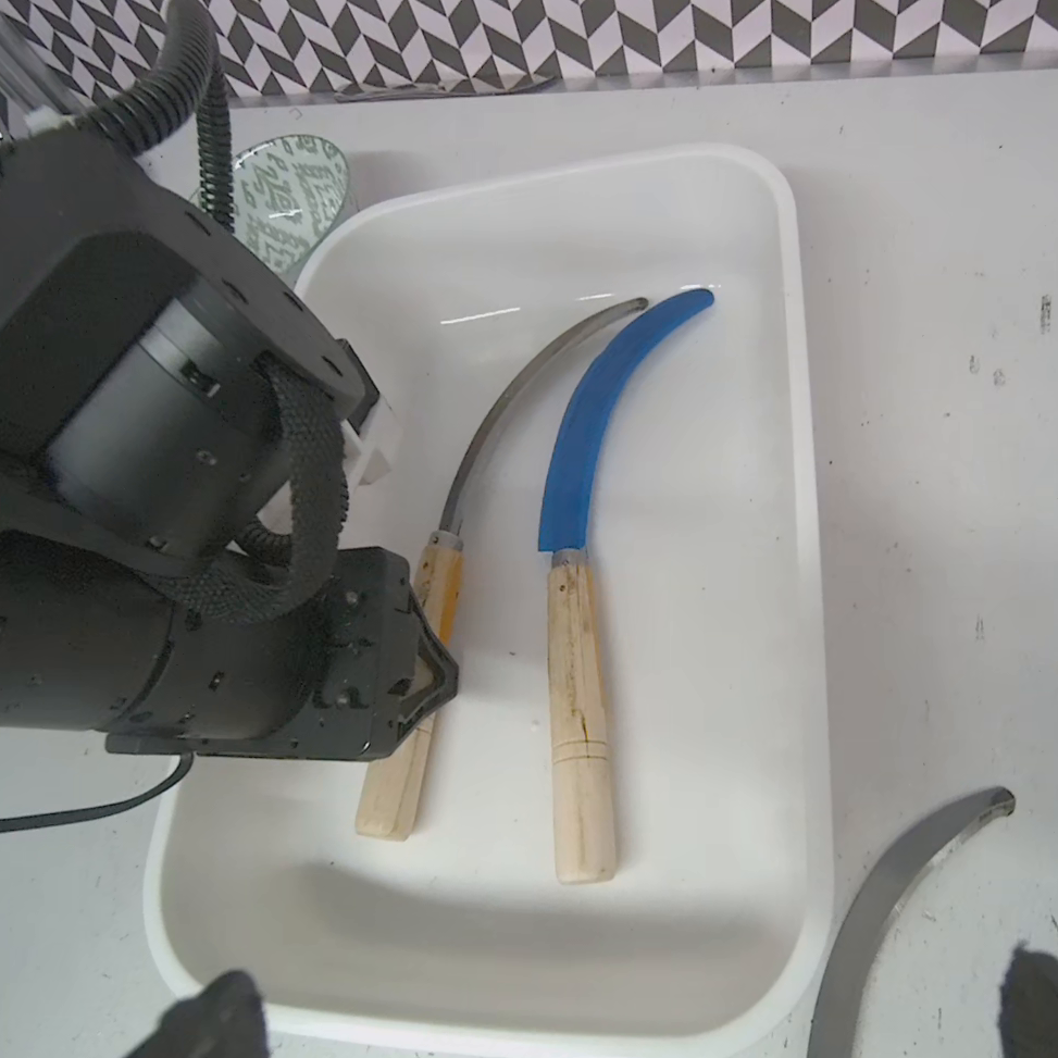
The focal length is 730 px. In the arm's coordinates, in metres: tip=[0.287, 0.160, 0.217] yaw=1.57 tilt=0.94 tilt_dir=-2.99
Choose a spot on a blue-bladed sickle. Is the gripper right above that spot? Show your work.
Blue-bladed sickle: at (580, 449)
Going straight down, the gripper lands at: (694, 981)
Offset right in the picture ≈ -0.041 m
Offset up in the picture ≈ 0.219 m
Picture right, in the arm's axes = (cos(yaw), sin(yaw)) = (cos(1.57), sin(1.57)) = (0.001, 1.000)
Picture up, in the arm's axes = (-sin(yaw), cos(yaw)) = (-1.000, 0.001)
Move = offset right × picture right + offset up × picture up = -0.041 × (0.001, 1.000) + 0.219 × (-1.000, 0.001) = (-0.219, -0.041) m
New position = tip + move = (0.287, 0.160) + (-0.219, -0.041) = (0.068, 0.119) m
Distance to move = √((-0.219)² + (-0.041)²) = 0.223 m
Lined up (within 0.02 m)? 0.223 ≥ 0.02, so no
